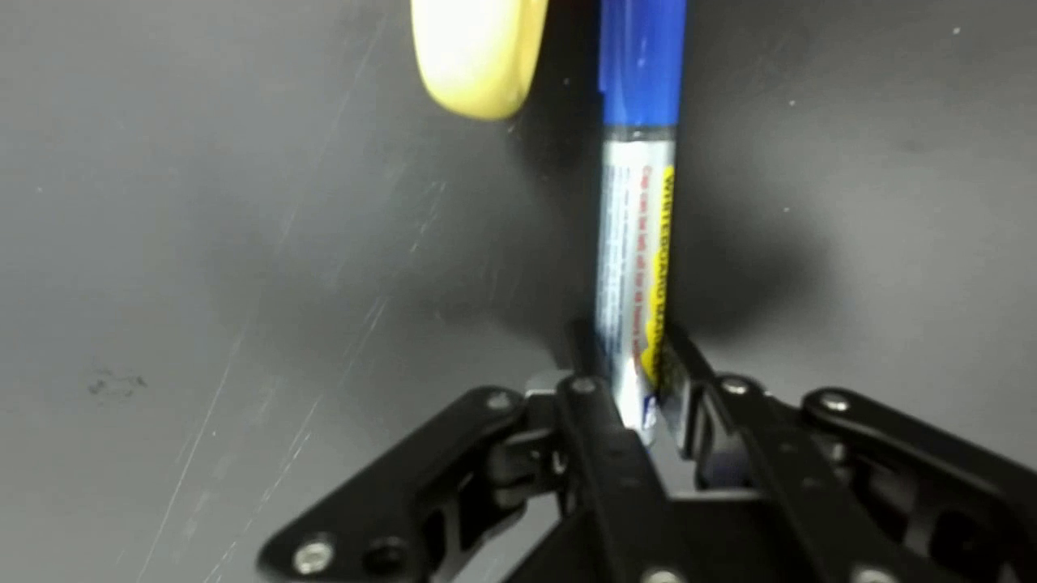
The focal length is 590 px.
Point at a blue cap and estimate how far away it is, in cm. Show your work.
Location: (642, 23)
Edges: (600, 61), (681, 64)
Size in pixels = √((681 − 600)² + (64 − 61)²) = 81 px
Real size ≈ 1.9 cm
Distance = focal length × real size ÷ size in pixels = 590 × 1.9 ÷ 81 = 13.8 cm
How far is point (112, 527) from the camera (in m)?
0.20
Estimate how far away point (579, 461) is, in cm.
9.6
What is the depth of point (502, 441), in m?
0.11
